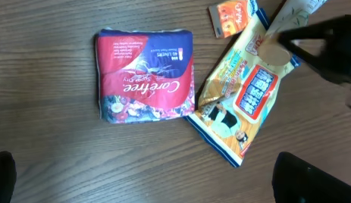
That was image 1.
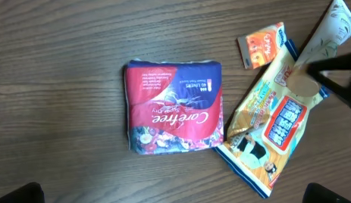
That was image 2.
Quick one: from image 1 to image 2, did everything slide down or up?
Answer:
Down.
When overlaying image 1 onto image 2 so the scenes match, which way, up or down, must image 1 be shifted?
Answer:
Down.
